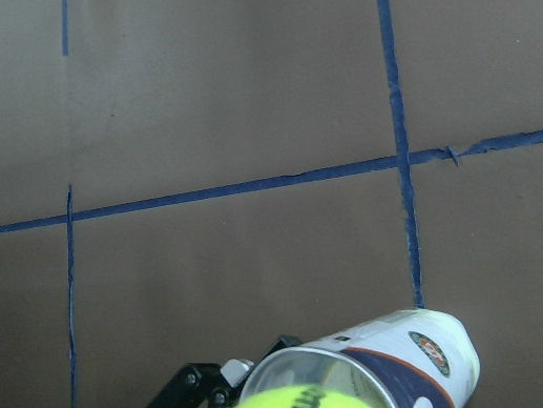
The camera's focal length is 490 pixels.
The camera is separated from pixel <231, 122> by 19.1 inches.
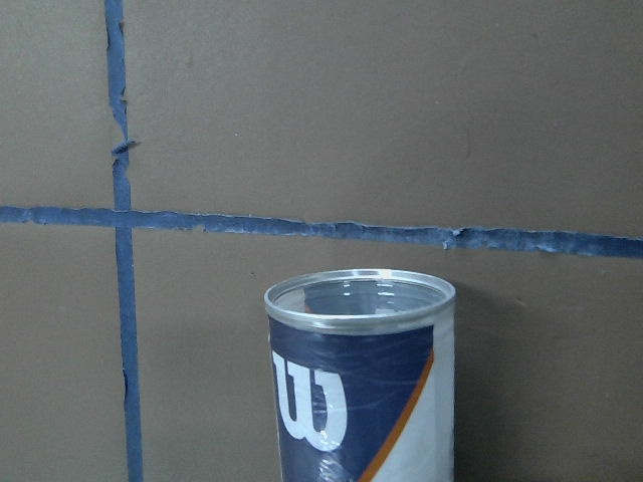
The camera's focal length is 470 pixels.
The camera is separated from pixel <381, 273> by 8.9 inches.
